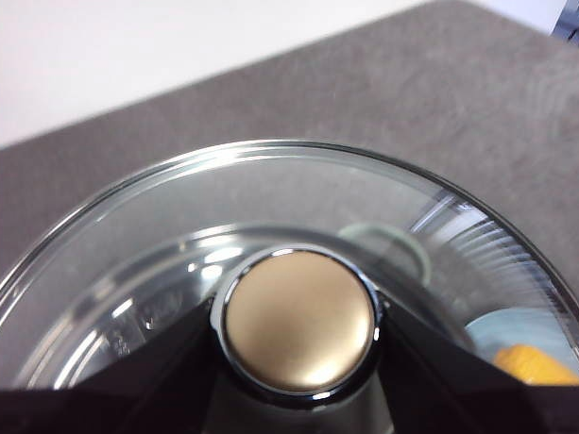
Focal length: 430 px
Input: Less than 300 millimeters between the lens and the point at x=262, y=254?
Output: yes
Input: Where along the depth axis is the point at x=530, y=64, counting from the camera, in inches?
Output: ~27.6 inches
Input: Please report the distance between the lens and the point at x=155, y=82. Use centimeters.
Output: ~62.6 centimeters
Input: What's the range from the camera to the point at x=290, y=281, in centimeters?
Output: ~10.5 centimeters
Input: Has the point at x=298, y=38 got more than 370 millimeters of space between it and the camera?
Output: yes
